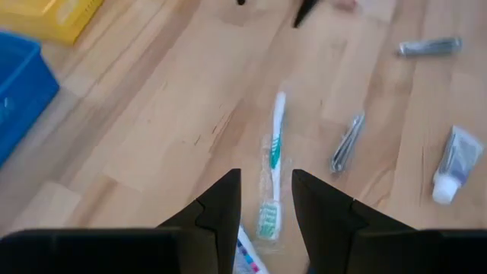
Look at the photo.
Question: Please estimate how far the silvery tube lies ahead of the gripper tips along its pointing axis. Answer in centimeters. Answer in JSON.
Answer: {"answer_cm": 15.0}

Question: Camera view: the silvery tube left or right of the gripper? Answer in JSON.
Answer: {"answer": "right"}

